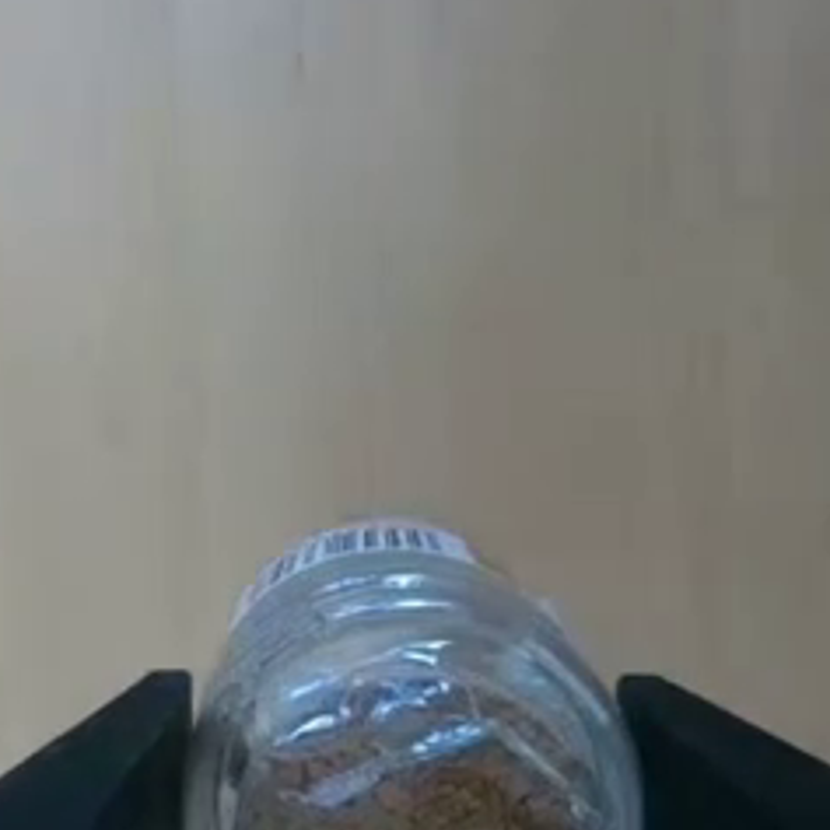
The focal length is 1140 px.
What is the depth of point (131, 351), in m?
0.204
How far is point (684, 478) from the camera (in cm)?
19.7
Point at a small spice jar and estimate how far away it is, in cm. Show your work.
Location: (411, 810)
Endpoints: (190, 773), (635, 773)
Span in the image = 635 − 190 = 445 px
True span ≈ 3.6 cm
Depth = focal length × true span / span in the image = 1140 × 3.6 / 445 = 9.2 cm
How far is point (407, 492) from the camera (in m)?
0.202
